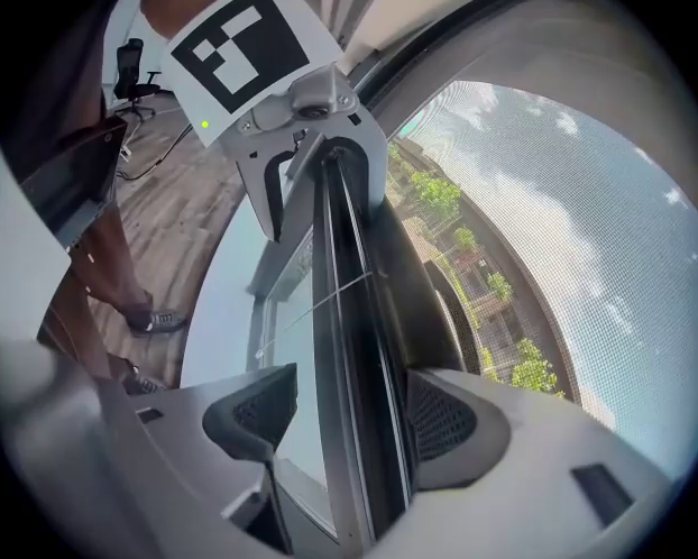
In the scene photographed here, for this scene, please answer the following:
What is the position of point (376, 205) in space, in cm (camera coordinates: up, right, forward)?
(6.0, 2.3, 13.3)

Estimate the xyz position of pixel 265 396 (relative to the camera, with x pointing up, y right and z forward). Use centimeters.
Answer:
(-5.5, -3.9, 6.5)

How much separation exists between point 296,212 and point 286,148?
459 mm

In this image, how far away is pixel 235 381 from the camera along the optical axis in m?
0.062

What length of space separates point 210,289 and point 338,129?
3.210 ft

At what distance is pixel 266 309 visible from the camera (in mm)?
880

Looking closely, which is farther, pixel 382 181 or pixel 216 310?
pixel 216 310

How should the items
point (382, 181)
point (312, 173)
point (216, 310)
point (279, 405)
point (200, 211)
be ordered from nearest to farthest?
1. point (279, 405)
2. point (382, 181)
3. point (312, 173)
4. point (216, 310)
5. point (200, 211)

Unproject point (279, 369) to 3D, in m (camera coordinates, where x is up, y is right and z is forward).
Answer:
(-0.049, -0.037, 0.082)

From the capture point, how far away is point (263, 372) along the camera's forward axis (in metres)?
0.075

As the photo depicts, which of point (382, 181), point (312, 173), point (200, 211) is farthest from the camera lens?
point (200, 211)

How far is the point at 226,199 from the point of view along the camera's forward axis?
1.207 meters

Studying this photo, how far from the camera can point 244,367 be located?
2.193ft

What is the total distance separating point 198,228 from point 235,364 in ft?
3.180

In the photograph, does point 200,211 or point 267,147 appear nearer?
point 267,147

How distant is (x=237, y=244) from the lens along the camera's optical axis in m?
0.970

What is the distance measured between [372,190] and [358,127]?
0.159ft

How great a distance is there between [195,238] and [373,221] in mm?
1318

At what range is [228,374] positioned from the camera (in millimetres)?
612

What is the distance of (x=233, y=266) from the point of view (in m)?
0.886

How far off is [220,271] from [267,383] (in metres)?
1.025

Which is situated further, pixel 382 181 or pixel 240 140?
pixel 382 181

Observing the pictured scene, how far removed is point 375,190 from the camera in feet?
0.424
